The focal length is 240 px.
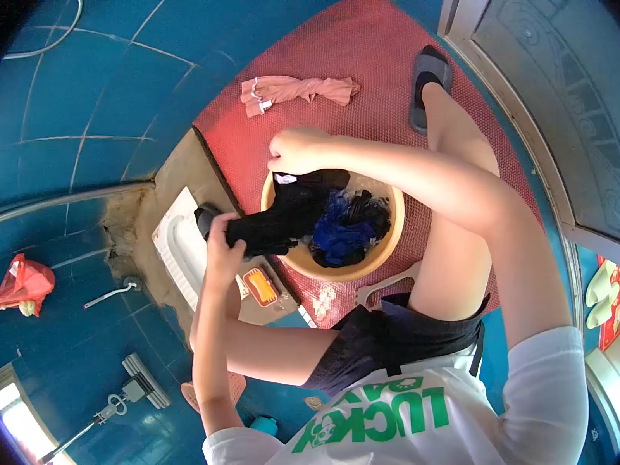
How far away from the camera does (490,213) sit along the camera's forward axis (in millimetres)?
173

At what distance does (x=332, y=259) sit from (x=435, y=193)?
1.479ft

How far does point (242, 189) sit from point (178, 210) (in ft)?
1.125

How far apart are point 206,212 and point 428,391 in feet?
2.549

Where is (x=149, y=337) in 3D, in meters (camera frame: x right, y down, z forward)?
(-0.829, 0.529, 0.931)

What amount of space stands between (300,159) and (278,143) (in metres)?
0.043

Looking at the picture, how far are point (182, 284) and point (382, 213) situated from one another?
886 mm

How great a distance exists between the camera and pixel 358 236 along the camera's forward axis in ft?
2.042

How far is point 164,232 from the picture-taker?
939 mm

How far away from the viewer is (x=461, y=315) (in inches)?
12.19

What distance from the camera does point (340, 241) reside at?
2.075ft

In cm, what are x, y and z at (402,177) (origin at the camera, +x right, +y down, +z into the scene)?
(9.7, -5.8, 23.2)

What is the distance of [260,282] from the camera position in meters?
0.788

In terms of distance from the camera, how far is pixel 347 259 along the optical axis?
25.10 inches

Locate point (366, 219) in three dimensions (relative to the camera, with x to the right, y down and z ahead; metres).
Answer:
(0.147, -0.034, 0.613)

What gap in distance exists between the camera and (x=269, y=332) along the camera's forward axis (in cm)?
45.4

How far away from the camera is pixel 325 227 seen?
2.109 feet

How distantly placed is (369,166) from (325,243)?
1.357 ft

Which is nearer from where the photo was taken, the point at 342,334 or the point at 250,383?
the point at 342,334
